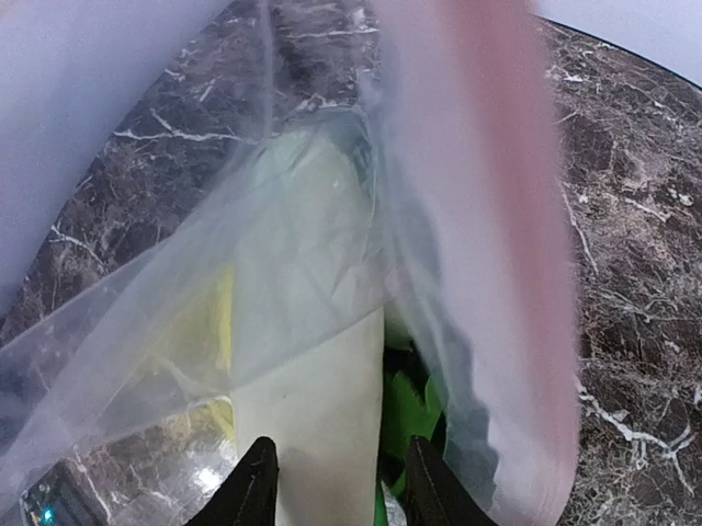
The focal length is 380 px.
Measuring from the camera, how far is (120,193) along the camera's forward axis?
39.3cm

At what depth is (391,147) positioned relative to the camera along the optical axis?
1.022 feet

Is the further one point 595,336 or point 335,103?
point 335,103

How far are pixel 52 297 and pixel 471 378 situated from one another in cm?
47.0

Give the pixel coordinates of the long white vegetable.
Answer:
(313, 363)

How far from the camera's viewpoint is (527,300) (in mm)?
241

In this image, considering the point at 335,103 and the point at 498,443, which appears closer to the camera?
the point at 498,443

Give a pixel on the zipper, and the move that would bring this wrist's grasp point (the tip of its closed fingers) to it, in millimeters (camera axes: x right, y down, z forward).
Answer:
[494,164], offset (125, -133, 190)

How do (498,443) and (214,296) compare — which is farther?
(214,296)

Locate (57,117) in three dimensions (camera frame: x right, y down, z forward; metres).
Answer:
(-0.392, -0.202, 0.391)

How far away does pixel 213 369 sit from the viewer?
28.2 centimetres

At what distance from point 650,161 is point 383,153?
248mm

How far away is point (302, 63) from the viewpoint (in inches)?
15.10

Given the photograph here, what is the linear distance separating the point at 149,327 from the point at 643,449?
0.418 m

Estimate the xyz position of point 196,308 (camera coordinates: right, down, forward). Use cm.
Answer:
(-12.3, 3.8, 30.4)

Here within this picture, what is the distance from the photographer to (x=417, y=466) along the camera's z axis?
8.2 cm

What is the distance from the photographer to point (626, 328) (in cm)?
21.5

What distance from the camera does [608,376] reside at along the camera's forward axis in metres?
0.209

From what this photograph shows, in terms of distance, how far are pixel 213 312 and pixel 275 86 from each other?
0.832 feet
